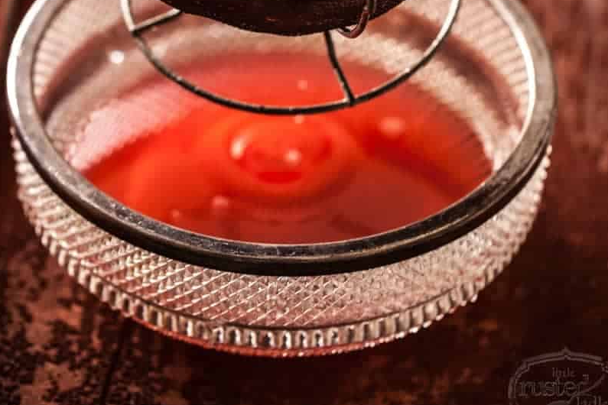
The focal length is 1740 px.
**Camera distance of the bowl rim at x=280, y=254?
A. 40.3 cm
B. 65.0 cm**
B

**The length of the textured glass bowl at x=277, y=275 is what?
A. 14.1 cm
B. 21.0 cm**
B

